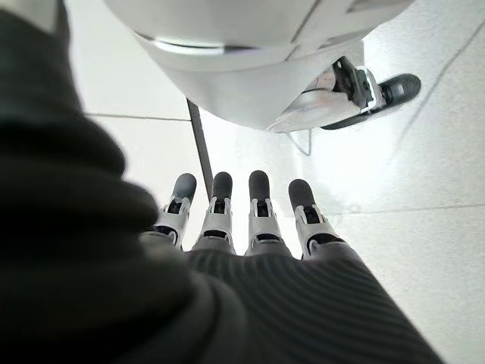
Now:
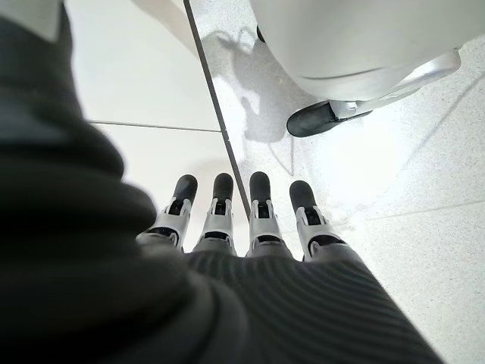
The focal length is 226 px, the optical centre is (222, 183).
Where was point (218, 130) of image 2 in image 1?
[189, 119]
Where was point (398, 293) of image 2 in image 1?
hidden
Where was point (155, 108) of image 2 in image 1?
[116, 99]
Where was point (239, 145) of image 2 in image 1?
[210, 134]
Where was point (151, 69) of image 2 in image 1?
[116, 60]
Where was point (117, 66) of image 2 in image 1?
[77, 59]
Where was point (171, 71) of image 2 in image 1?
[139, 62]
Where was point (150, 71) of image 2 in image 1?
[114, 63]
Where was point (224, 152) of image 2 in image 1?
[192, 142]
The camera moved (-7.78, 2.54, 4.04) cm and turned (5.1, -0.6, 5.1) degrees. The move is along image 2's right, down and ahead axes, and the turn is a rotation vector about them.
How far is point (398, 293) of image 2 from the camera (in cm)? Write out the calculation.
In image 1: hidden, so can't triangulate
Estimated depth ≈ 50.5 cm
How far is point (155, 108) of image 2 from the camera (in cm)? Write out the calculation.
In image 1: (116, 99)
Lens distortion: small
Without the rotation = (116, 99) rotated by (-5.1, 0.6, -5.1) degrees = (116, 131)
Parallax in x = 116 - 155 = -39 px
Pixels from centre = 116 - 222 = -106 px
Depth = (focal length × move right - pixels from centre × move ahead) / parallax = (226 × (-7.78) - (-106) × 4.04) / (-39) = (-1758.28 - (-428.24)) / (-39) = -1330.04 / (-39) = 34.1 cm
